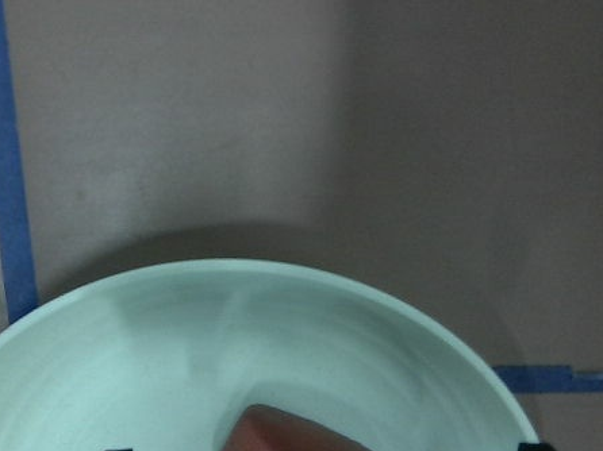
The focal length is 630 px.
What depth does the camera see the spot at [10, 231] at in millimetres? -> 189
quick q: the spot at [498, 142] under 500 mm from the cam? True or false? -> true
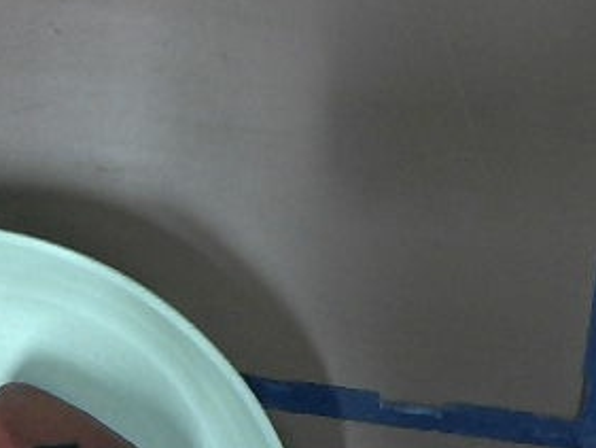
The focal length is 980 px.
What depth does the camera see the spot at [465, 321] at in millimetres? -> 289
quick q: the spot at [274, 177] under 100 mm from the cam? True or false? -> false
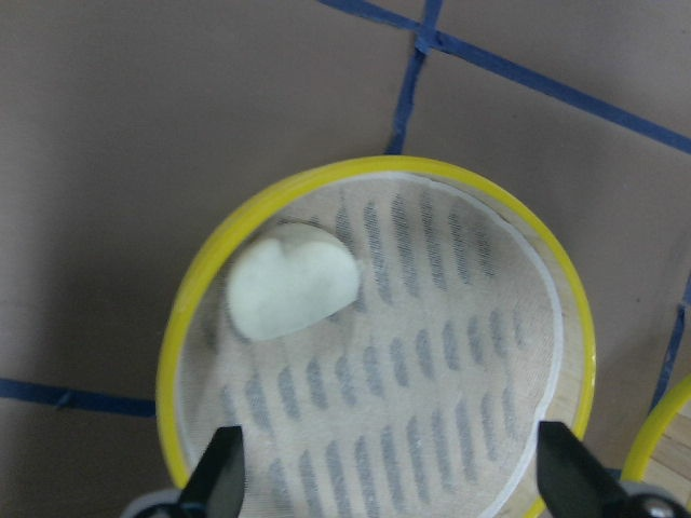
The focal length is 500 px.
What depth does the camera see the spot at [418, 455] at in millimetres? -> 285
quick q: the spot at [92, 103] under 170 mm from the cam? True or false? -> false
